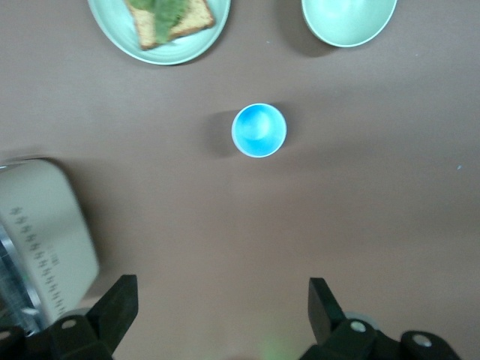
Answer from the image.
**20 cm forward along the gripper axis — would that still leave it short of the sky-blue cup at x=259, y=127? Reply YES or NO.**
YES

**To get the tool pointing straight at the sky-blue cup at x=259, y=127, which way do I go and by how much, in cm? Positive means right and up.**
(+3.8, +12.8)

